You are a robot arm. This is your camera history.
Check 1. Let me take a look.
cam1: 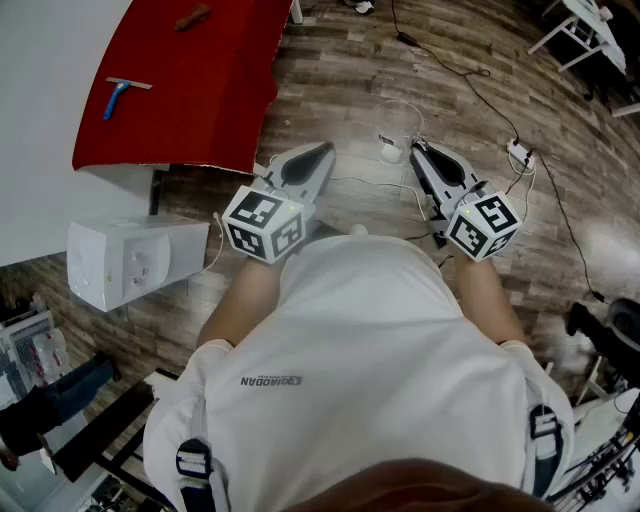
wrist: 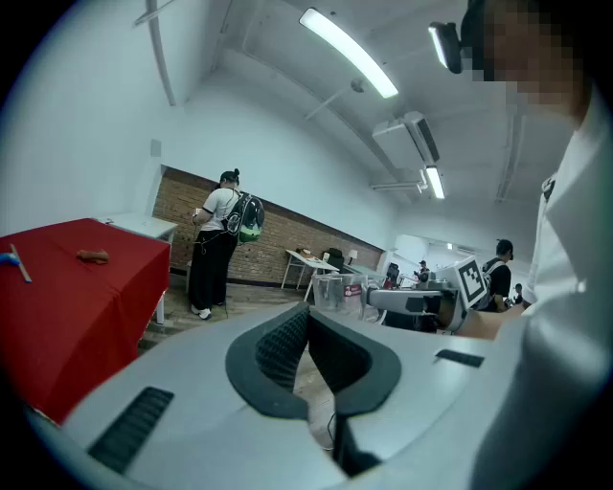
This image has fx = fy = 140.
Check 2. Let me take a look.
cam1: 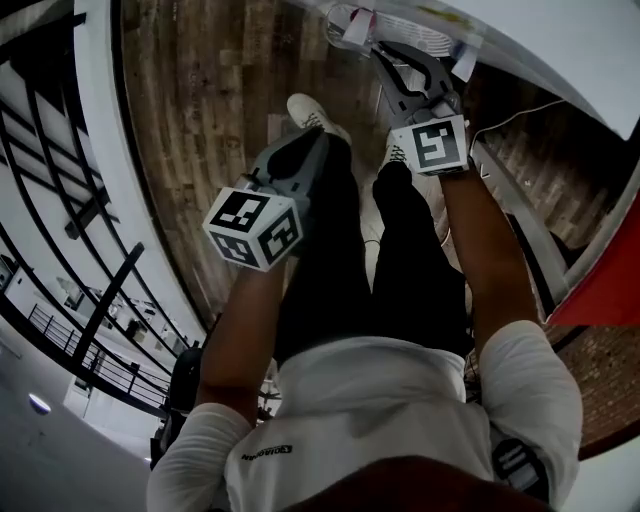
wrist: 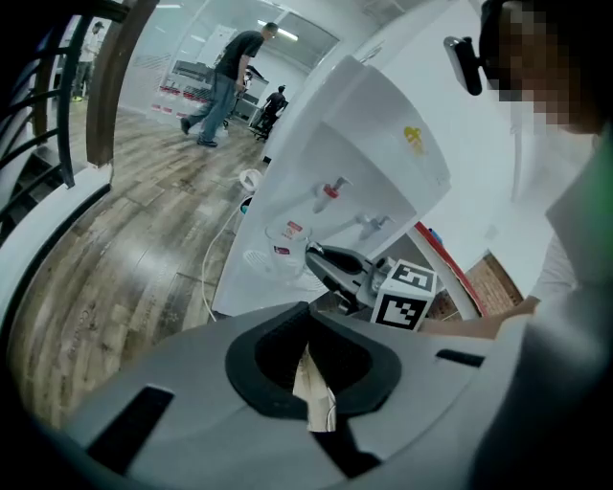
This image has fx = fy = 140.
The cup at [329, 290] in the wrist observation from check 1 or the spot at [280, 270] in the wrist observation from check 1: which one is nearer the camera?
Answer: The cup at [329, 290] in the wrist observation from check 1.
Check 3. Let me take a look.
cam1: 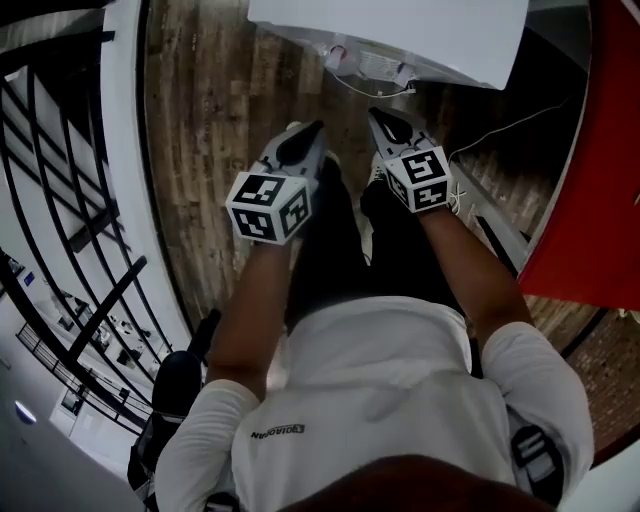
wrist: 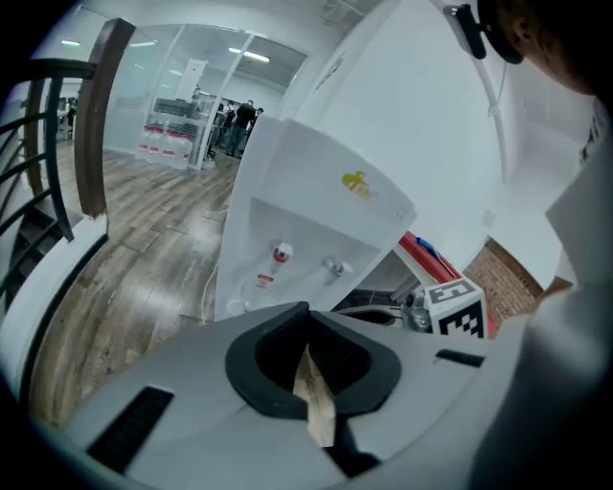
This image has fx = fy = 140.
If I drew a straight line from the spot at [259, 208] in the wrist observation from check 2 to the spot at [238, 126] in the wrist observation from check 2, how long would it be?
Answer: 4.48 meters.
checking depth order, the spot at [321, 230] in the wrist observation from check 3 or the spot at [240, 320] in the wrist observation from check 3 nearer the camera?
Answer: The spot at [240, 320] in the wrist observation from check 3.
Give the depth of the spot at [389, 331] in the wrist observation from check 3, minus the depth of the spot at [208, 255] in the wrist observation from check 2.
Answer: -0.62 meters.
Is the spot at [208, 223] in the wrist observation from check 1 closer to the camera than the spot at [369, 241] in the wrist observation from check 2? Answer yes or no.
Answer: No.
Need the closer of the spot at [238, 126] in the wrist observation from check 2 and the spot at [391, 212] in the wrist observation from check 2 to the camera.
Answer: The spot at [391, 212] in the wrist observation from check 2.
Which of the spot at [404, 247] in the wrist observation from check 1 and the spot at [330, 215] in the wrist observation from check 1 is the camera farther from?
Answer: The spot at [404, 247] in the wrist observation from check 1.
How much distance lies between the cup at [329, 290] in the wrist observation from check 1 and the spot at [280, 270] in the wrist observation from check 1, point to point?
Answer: 2.39 meters.
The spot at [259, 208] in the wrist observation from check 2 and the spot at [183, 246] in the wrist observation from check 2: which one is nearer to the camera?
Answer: The spot at [259, 208] in the wrist observation from check 2.
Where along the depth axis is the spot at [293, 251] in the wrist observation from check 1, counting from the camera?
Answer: 2.57 meters.
